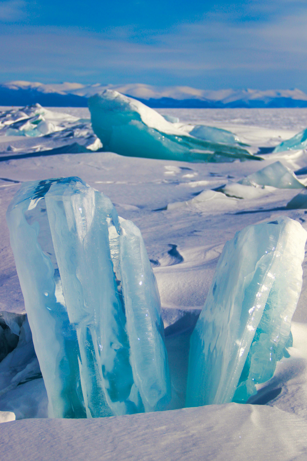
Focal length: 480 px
What's the length of the vector from the point at 85,274 to the blue ice edge at 157,133 (feet)? 10.5
What's the length of the vector from the upright ice shard at 89,301 to the point at 286,288 (feet)? 2.0
What's the length of the vector from the point at 139,384 to the point at 110,299 (feet)? 0.9
If I'm looking through this camera, how far away is the upright ice shard at 89,301 (feet)? 4.7
30 feet: is the blue ice edge at 157,133 farther than that from the camera? no
